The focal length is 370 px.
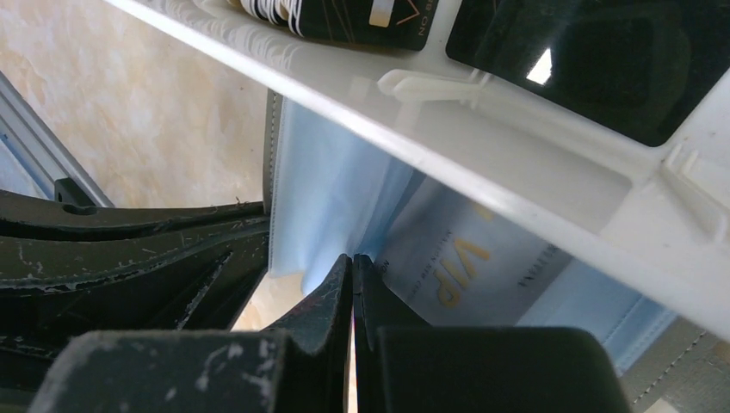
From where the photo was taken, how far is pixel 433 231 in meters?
0.126

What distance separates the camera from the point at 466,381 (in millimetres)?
31

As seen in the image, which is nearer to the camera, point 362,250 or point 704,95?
point 704,95

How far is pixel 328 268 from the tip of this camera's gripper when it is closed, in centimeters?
1.3

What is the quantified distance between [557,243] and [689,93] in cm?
8.0

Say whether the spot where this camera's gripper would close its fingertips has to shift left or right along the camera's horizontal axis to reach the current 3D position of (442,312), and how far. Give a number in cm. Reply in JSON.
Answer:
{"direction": "right", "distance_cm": 3.0}

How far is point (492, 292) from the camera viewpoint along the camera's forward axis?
115 millimetres

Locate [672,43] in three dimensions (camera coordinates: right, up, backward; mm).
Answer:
(72, 39, -86)

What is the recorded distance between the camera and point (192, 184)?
21.7cm

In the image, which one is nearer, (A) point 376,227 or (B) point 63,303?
(B) point 63,303

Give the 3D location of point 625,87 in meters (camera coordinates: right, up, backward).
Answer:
(0.066, 0.031, -0.093)

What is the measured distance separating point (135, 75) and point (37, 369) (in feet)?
0.582

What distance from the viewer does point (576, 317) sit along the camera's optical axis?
106 millimetres

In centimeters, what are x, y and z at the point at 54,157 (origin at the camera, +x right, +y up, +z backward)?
(-26.7, 4.4, -31.6)

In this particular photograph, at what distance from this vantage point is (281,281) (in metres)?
0.199

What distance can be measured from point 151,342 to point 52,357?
0.096 m

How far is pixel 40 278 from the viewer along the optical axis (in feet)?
0.301

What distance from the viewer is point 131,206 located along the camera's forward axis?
26.7cm

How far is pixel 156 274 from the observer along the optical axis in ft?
0.407

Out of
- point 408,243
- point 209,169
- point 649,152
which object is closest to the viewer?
point 649,152

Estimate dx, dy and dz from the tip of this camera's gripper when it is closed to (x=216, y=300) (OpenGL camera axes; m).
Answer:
(-0.056, -0.017, -0.002)

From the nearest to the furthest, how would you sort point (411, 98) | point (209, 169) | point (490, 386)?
point (490, 386) → point (411, 98) → point (209, 169)

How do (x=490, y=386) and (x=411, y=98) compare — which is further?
(x=411, y=98)

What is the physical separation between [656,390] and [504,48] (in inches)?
4.51

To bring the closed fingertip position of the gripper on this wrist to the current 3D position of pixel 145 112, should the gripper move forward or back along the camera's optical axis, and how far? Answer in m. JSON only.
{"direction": "forward", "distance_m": 0.073}

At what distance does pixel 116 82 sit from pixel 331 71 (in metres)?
0.225

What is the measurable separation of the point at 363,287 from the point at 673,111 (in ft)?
0.296
